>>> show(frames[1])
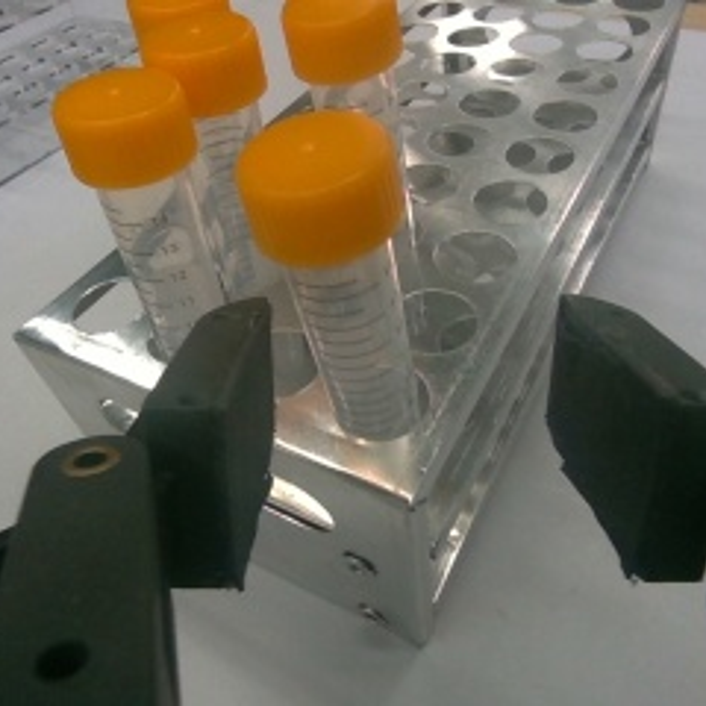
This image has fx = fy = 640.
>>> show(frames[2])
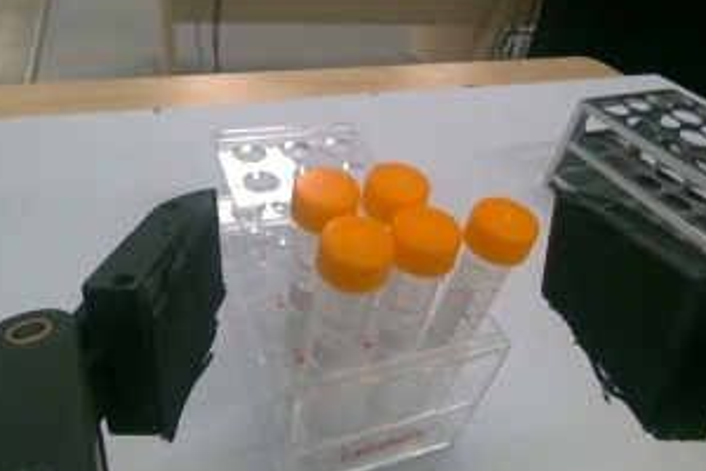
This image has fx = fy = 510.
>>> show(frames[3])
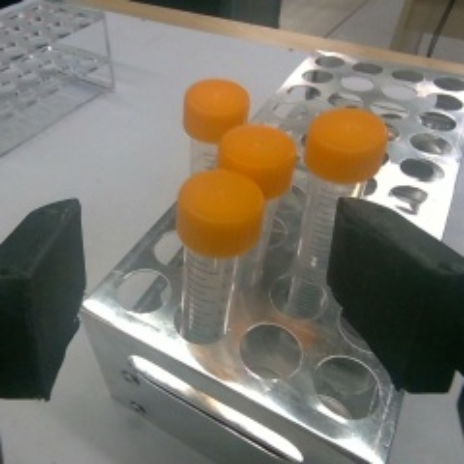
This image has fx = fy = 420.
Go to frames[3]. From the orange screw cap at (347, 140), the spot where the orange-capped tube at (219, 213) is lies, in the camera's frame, 3.5 cm left, 2.0 cm down and 1.5 cm back.
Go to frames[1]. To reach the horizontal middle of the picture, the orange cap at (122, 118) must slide right.
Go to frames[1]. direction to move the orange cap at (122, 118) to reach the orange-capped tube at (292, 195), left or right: right
